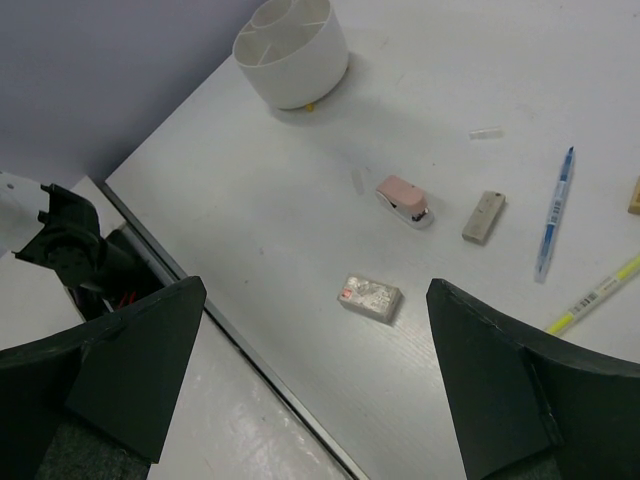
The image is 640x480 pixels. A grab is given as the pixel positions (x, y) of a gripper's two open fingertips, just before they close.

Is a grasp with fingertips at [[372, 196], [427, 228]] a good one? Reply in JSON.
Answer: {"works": true}

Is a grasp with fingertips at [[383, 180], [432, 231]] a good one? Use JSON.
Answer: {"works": true}

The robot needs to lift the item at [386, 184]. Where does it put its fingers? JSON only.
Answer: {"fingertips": [[386, 225], [419, 179]]}

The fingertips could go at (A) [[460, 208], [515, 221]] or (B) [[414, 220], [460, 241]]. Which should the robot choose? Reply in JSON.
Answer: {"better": "A", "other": "finger_hits_object"}

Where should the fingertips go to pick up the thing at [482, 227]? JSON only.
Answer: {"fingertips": [[463, 212], [506, 226]]}

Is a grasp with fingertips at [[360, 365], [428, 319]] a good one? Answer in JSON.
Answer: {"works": false, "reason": "misses"}

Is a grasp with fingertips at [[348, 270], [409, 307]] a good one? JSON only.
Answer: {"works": true}

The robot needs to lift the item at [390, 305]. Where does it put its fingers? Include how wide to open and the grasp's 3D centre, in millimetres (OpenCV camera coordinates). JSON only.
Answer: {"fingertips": [[359, 324], [380, 275]], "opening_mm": 54, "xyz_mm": [40, 60, 381]}

